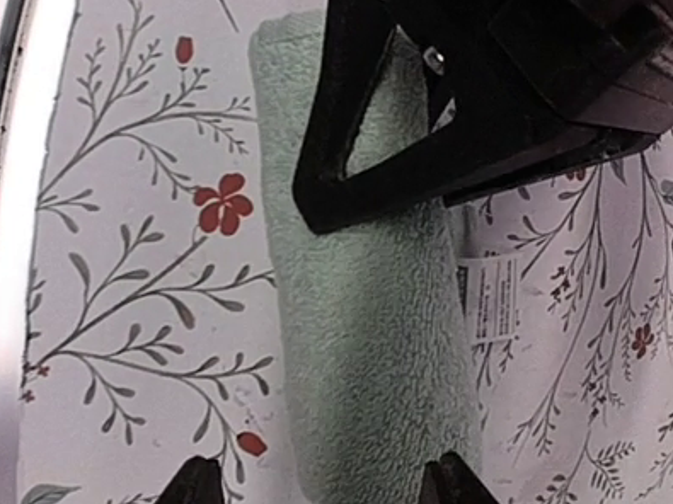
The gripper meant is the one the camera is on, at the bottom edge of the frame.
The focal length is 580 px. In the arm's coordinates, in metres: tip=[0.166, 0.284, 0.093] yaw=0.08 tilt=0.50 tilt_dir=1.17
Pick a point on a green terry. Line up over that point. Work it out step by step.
Green terry: at (373, 339)
Where the gripper would land: (252, 350)
Offset right in the picture ≈ 0.026 m
Offset up in the picture ≈ 0.012 m
Picture right, in the arm's axes = (cos(yaw), sin(yaw)) = (cos(0.08), sin(0.08)) = (0.997, 0.080)
Picture up, in the arm's axes = (-sin(yaw), cos(yaw)) = (-0.080, 0.997)
Move = offset right × picture right + offset up × picture up = 0.026 × (0.997, 0.080) + 0.012 × (-0.080, 0.997) = (0.025, 0.014) m
Goal = tip + move = (0.166, 0.284) + (0.025, 0.014) = (0.191, 0.298) m
Length of the move = √(0.025² + 0.014²) = 0.029 m
Lined up to begin with (within 0.02 m)? 0.029 ≥ 0.02, so no
